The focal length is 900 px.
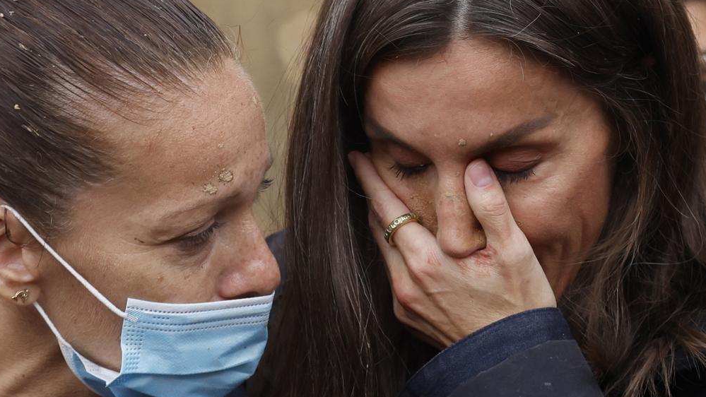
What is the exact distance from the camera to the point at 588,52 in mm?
2147

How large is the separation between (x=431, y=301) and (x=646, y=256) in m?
0.59

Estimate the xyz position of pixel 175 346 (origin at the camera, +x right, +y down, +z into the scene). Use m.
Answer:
(-0.41, 0.34, 2.08)

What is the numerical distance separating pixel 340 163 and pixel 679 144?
868mm

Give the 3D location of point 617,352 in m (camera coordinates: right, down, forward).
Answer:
(0.66, 0.38, 2.27)

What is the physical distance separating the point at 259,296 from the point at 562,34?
3.12 ft

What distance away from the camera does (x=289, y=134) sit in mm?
2462

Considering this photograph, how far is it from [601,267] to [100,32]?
4.41 ft

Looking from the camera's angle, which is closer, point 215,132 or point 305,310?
point 215,132

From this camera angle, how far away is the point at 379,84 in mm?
2213

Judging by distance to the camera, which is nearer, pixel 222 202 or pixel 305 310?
pixel 222 202

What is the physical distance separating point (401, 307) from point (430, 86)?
61cm

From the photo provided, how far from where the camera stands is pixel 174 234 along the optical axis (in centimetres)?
201

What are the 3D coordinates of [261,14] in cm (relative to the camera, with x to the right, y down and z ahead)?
(-49, -99, 484)

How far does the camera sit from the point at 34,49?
6.27ft

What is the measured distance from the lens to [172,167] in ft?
6.46

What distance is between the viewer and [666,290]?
2.29m

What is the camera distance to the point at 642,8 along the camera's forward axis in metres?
2.20

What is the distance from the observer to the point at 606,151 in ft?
7.37

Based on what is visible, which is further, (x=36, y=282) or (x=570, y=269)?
(x=570, y=269)

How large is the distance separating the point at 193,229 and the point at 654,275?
3.85ft
